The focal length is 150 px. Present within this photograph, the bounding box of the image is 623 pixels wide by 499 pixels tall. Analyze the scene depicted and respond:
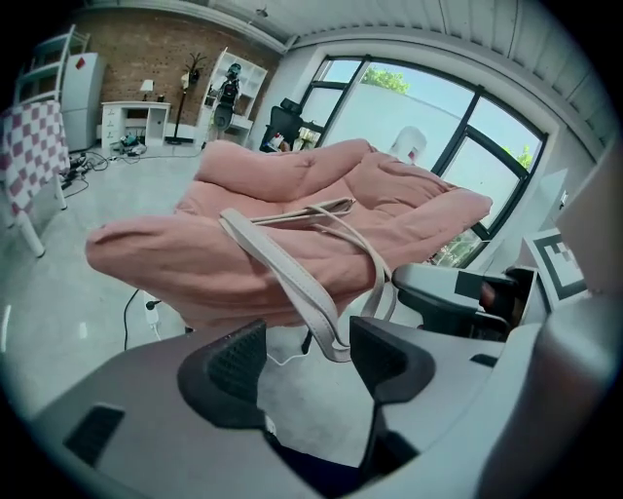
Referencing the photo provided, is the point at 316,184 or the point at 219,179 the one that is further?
the point at 316,184

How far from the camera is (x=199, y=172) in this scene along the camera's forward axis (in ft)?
1.637

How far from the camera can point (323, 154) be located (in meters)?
0.665

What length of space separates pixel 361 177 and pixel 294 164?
316 millimetres

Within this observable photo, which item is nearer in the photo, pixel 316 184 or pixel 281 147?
pixel 316 184

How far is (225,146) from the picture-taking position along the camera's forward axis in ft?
1.647

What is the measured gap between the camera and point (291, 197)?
2.259 ft

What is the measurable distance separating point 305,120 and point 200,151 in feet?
7.916

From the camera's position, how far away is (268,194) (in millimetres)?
634

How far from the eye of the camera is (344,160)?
25.76 inches

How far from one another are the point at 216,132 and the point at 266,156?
10.793 feet

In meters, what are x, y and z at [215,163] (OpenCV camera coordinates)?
(-0.403, -0.342, 0.500)

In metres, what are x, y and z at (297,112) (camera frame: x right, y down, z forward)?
(-0.291, -2.416, 2.137)

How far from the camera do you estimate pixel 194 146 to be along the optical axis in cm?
253.6

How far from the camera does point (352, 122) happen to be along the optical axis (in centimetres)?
213.6

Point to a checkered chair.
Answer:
[34,156]

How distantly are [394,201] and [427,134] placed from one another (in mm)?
2202
